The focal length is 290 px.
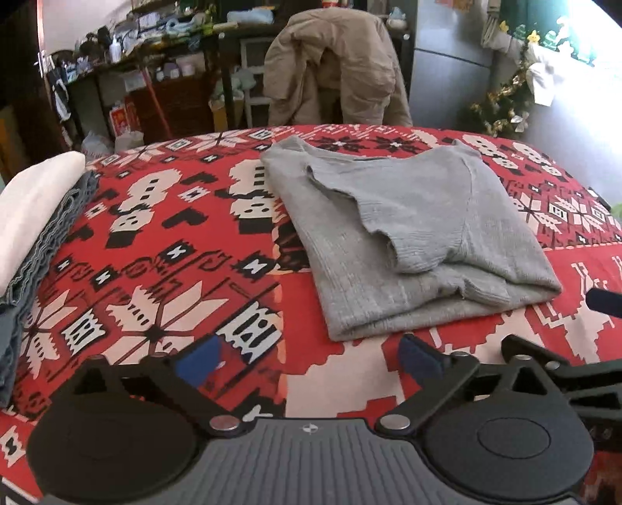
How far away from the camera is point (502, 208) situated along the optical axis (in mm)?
223

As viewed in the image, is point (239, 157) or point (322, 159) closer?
point (322, 159)

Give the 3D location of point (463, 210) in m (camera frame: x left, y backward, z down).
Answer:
(-0.129, -0.218, -0.052)

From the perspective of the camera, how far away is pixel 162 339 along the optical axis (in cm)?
15.9

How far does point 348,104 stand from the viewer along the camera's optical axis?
925 mm

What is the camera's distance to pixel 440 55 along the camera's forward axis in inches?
42.91

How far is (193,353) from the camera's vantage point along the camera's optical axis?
0.107 metres

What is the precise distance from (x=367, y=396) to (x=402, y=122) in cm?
112.5

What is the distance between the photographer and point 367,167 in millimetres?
264

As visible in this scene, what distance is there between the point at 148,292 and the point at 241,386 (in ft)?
0.331

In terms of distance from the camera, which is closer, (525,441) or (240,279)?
(525,441)

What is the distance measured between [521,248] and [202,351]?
0.241 m

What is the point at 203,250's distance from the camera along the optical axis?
0.704ft

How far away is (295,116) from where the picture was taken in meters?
1.033

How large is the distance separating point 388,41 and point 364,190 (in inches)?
38.01

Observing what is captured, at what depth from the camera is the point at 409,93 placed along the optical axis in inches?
49.79

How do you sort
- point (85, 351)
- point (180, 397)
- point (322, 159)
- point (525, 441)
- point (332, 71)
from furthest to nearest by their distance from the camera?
point (332, 71)
point (322, 159)
point (85, 351)
point (180, 397)
point (525, 441)

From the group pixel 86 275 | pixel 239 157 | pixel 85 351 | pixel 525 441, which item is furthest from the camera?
pixel 239 157

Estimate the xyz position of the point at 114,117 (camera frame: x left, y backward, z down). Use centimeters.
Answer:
(129.9, -138.0, -101.5)

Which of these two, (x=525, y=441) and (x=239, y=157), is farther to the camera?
(x=239, y=157)

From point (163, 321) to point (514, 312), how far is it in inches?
9.53

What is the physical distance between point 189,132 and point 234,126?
314 mm

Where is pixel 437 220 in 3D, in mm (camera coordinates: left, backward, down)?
(-99, -209, -40)
